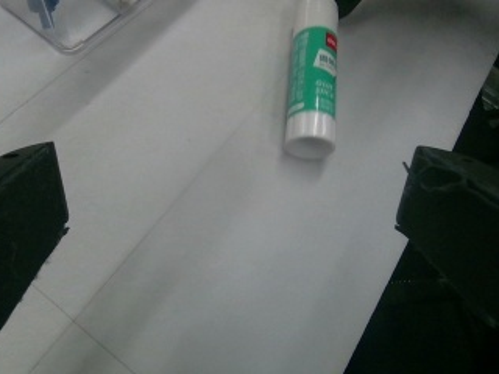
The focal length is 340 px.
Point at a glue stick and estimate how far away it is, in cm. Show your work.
Location: (314, 86)
Edges: (289, 79), (336, 81)
Apparent size = √((336 - 289)² + (81 - 79)²) = 47 px
True size ≈ 2.4 cm
Depth = focal length × true size / apparent size = 340 × 2.4 / 47 = 17.4 cm
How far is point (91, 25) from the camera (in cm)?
19.3
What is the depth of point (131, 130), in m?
0.175
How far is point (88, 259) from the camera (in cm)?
14.9
